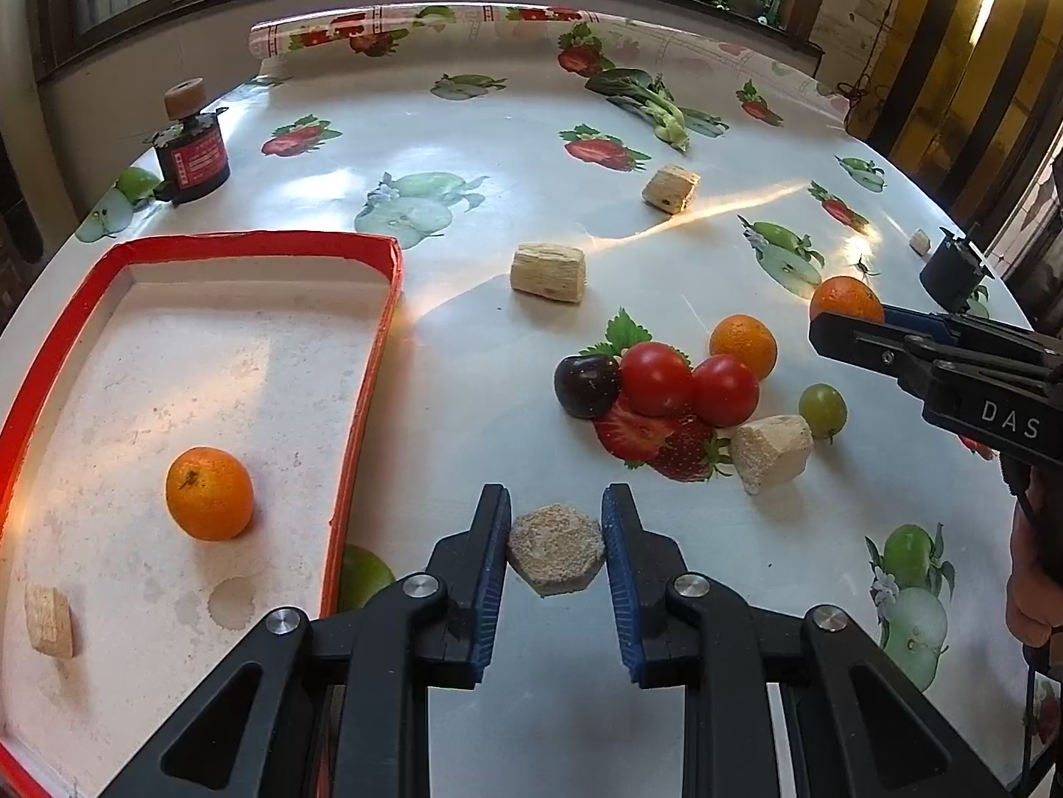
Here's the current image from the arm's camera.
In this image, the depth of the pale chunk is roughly 17.2 centimetres.
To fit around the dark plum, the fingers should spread 2.7 centimetres.
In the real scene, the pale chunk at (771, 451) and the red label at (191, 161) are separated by 41.2 centimetres, point to point.
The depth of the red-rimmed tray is 16.0 centimetres.
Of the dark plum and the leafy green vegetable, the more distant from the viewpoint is the leafy green vegetable.
